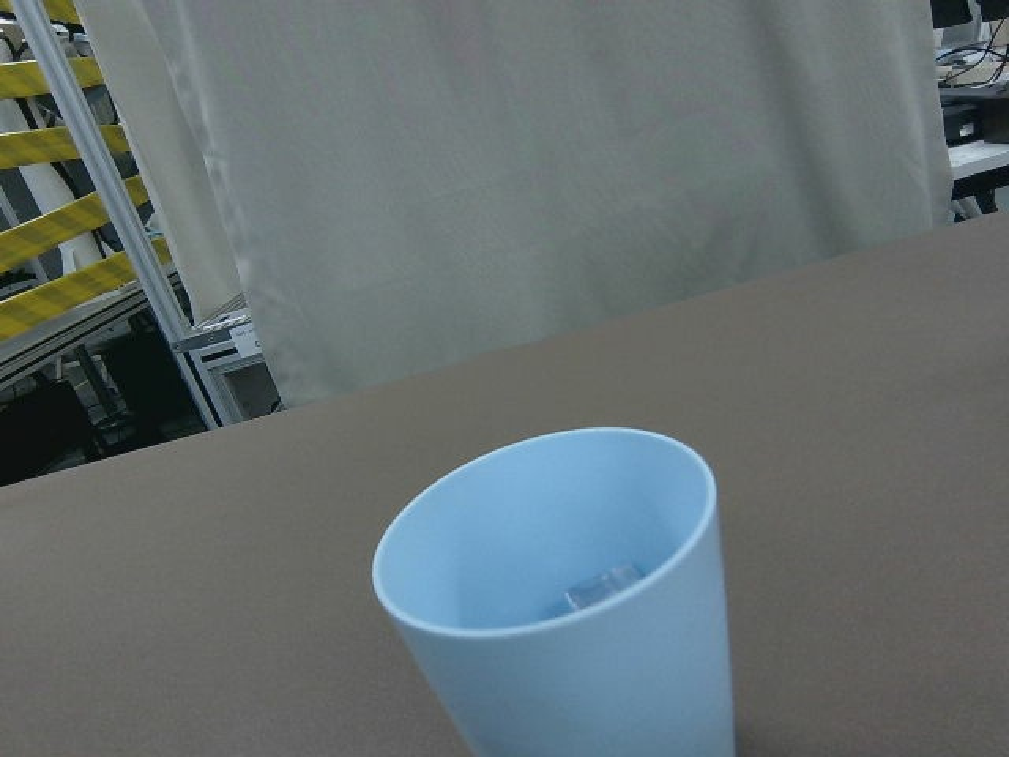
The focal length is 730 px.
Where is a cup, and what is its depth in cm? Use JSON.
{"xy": [547, 579], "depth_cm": 20.4}
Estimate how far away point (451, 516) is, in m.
0.191
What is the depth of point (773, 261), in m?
1.078
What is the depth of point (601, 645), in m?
0.131
